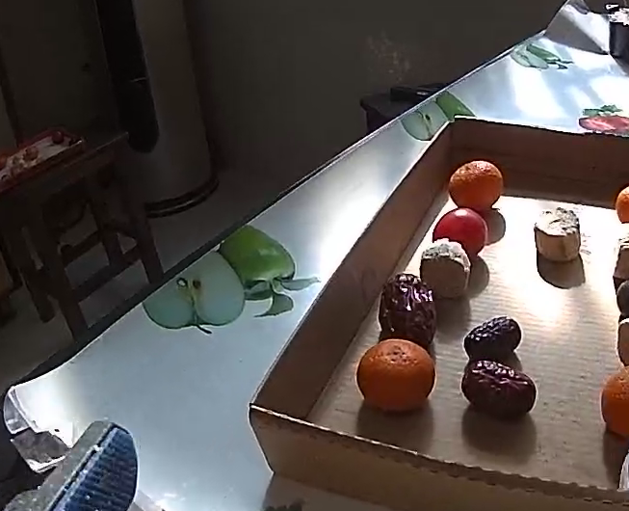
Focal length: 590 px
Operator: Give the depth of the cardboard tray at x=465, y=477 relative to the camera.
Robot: ~174 millimeters.
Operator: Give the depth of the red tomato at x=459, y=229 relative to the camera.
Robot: ~320 millimeters.
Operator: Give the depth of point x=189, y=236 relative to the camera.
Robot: ~1924 millimeters.
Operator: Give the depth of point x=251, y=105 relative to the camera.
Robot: ~2089 millimeters.
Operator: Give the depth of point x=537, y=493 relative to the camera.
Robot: ~165 millimeters.
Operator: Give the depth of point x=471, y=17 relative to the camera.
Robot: ~1462 millimeters.
